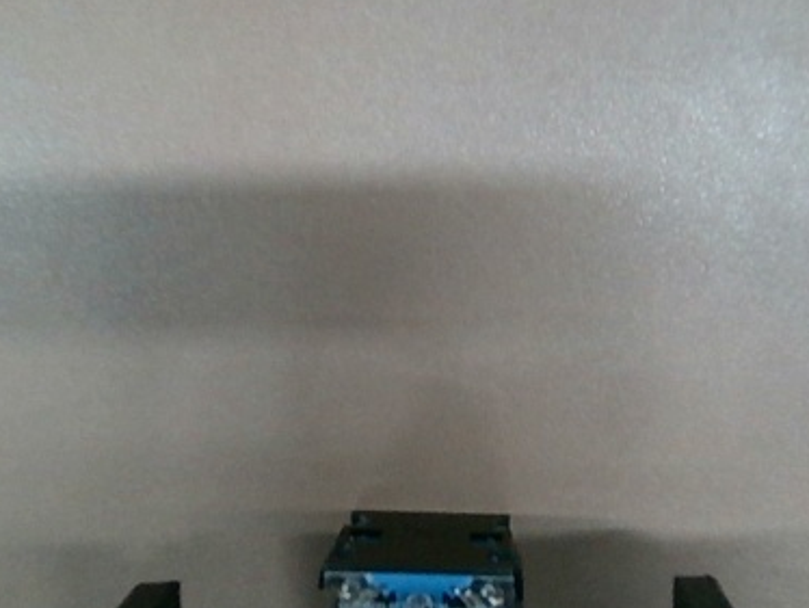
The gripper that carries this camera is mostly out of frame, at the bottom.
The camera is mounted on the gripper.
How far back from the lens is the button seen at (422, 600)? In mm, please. Maybe 138 millimetres.
